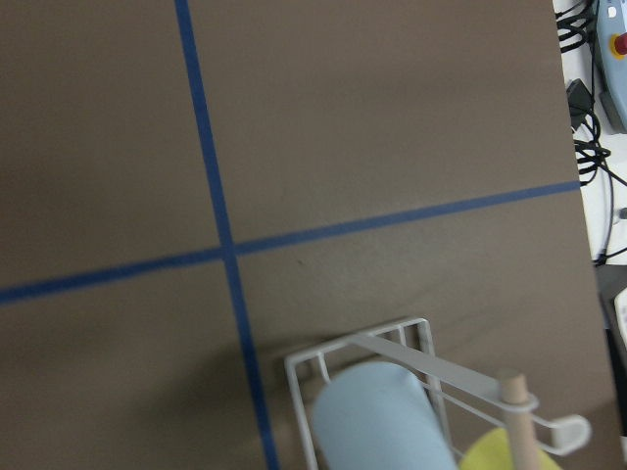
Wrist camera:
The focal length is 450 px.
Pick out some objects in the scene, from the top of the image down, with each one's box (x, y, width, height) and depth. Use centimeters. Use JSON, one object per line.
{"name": "white wire rack", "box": [285, 318, 307, 152], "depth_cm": 40.5}
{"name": "light blue cup", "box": [312, 362, 146, 108], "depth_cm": 25.7}
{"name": "wooden dowel", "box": [498, 369, 43, 101], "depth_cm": 22.8}

